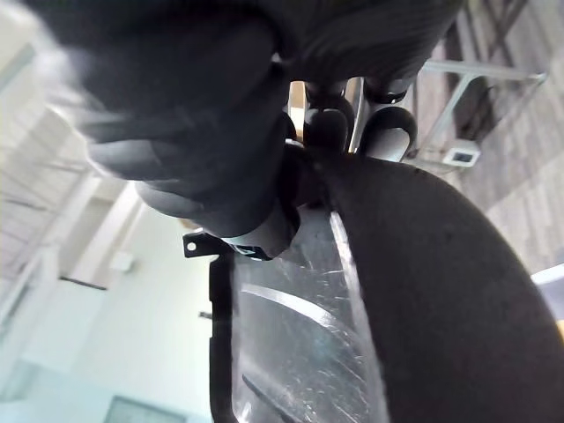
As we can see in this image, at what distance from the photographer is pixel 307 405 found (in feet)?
0.475

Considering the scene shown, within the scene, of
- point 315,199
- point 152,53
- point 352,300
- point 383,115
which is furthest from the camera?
point 383,115

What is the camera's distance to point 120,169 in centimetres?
5.9

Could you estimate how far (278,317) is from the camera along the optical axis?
146mm

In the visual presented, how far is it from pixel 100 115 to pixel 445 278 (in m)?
0.078

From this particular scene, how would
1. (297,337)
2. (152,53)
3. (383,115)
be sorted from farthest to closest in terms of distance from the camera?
(297,337) → (383,115) → (152,53)

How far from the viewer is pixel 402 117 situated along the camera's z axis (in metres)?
0.106

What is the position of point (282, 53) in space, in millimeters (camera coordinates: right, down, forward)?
(1, -36, 57)

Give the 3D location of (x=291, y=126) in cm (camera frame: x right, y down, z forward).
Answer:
(0.6, -3.6, 10.2)

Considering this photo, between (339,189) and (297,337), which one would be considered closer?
(339,189)

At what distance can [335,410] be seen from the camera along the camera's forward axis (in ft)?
0.409

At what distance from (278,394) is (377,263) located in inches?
5.80

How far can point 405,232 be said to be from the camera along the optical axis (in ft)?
0.214

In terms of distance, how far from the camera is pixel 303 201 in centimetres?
8.9

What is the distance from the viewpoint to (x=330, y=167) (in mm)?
76

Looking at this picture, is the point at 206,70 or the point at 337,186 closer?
the point at 206,70

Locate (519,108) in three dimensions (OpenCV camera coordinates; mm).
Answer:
(1075, -496, 1173)

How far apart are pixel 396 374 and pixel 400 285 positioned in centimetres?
1.8

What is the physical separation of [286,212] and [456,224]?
5.0 centimetres

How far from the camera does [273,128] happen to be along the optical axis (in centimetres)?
6.6

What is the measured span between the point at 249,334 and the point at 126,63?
182mm

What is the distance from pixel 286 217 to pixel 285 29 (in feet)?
0.185

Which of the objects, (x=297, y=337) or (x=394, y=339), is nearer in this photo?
(x=394, y=339)
